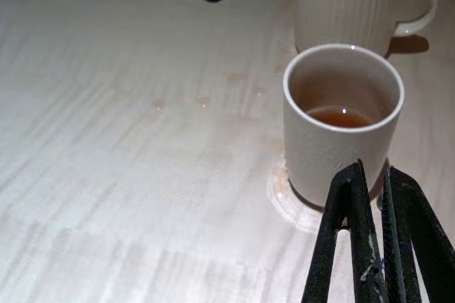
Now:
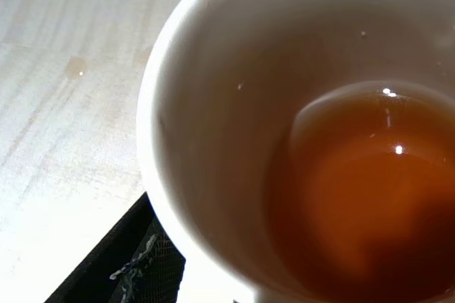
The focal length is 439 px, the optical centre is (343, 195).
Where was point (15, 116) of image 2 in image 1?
[122, 124]
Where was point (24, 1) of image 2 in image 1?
[123, 67]
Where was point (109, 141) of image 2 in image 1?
[183, 139]
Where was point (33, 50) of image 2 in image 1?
[131, 92]
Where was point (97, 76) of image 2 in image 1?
[174, 107]
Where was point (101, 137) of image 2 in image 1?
[178, 136]
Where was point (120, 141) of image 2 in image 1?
[190, 139]
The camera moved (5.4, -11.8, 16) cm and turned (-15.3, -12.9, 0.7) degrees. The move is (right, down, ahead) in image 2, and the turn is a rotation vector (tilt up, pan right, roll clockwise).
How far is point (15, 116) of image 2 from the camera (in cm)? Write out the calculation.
Same point in image 1: (122, 124)
Lens distortion: too large to triangulate
Depth ≈ 20.6 cm
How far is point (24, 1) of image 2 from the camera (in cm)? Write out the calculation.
Same point in image 1: (123, 67)
Lens distortion: too large to triangulate
Depth ≈ 22.5 cm
